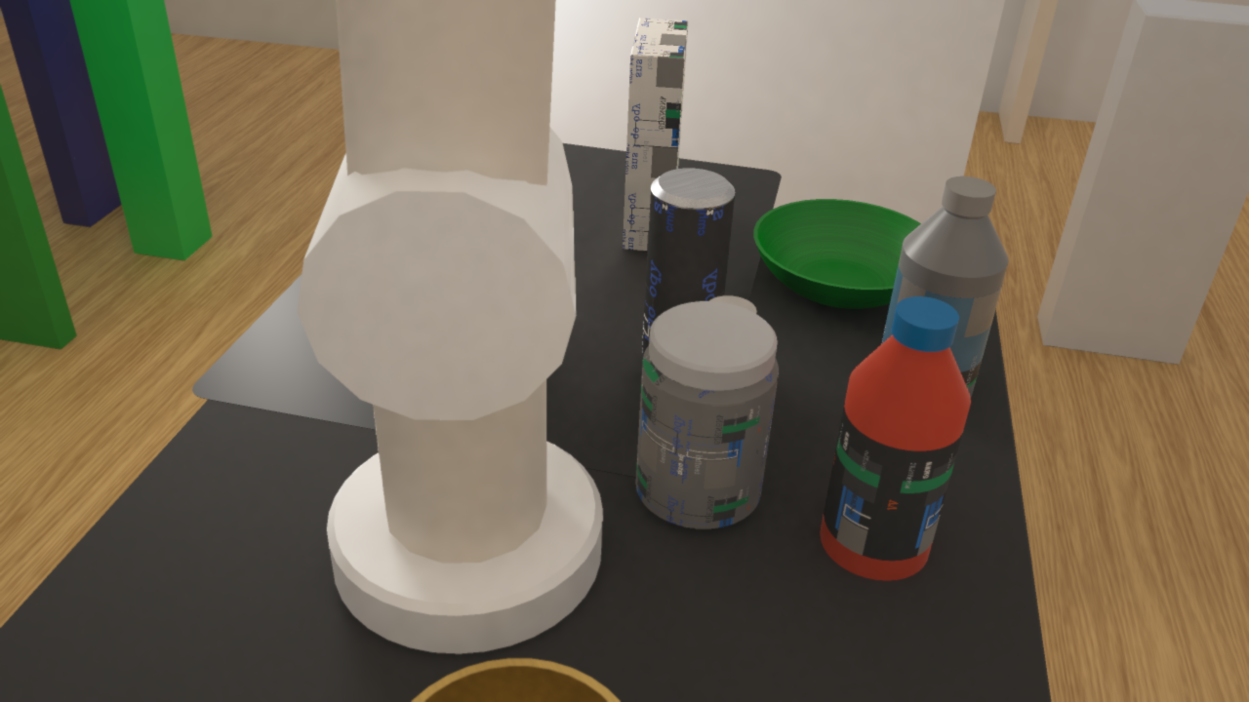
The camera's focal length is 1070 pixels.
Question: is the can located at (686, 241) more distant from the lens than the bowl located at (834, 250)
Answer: no

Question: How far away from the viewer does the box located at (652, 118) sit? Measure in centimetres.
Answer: ~80.7 cm

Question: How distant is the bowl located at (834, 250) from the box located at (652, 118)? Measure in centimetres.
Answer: ~18.8 cm

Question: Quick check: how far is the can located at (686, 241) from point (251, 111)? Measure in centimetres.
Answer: ~275.2 cm

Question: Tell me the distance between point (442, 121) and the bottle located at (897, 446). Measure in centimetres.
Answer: ~27.5 cm

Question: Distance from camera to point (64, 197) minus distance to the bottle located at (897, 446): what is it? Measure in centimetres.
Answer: ~192.3 cm

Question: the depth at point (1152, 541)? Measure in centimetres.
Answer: ~174.7 cm

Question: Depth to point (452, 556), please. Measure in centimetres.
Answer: ~52.7 cm

